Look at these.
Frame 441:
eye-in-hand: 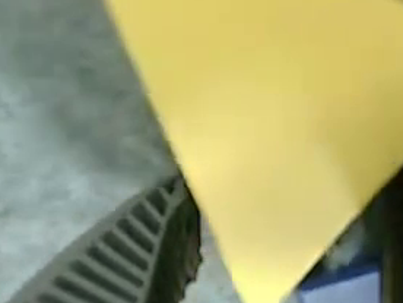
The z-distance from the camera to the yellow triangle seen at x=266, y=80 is 3.7 inches.
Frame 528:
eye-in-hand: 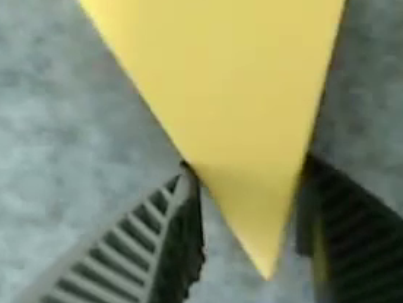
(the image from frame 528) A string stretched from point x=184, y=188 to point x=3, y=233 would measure 1.9 inches.
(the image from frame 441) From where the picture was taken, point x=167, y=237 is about 4.2 inches away.
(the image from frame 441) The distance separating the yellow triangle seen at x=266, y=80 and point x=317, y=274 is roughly 2.2 inches.
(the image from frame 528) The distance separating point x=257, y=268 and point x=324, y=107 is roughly 1.5 inches.
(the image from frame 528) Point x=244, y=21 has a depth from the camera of 4.7 inches.
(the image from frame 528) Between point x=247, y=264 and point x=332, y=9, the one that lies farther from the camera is point x=247, y=264.
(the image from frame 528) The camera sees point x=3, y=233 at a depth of 5.7 inches.
